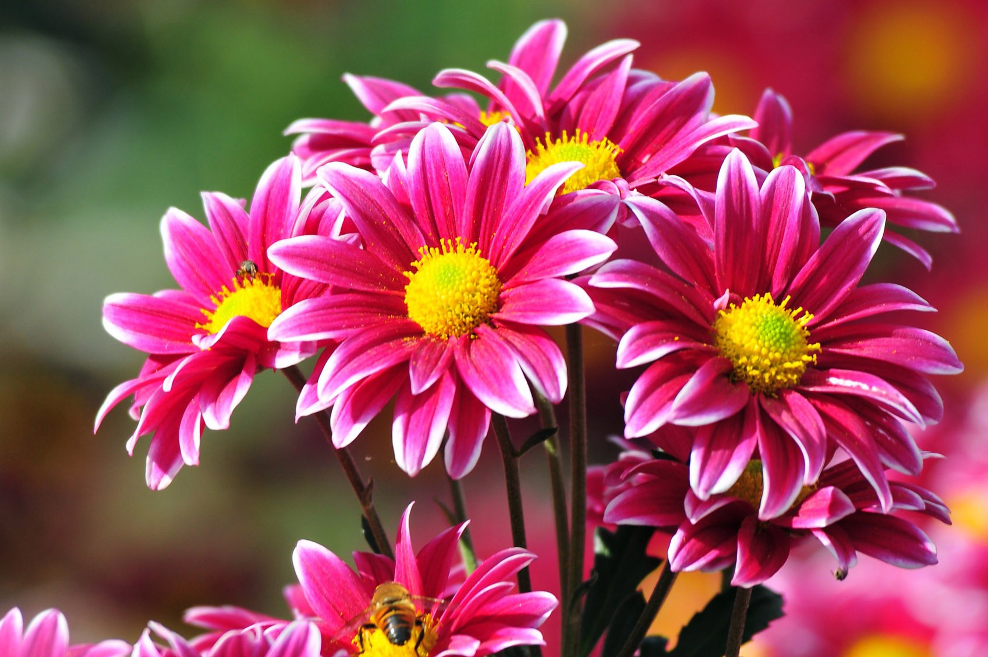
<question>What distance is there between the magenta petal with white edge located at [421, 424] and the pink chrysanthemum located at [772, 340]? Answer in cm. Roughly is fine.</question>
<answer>about 5 cm</answer>
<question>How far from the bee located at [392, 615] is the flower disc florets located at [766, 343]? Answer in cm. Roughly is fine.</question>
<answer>about 6 cm</answer>
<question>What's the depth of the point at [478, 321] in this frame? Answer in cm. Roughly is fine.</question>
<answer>about 20 cm</answer>
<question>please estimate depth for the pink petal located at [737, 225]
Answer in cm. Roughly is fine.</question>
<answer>about 20 cm</answer>
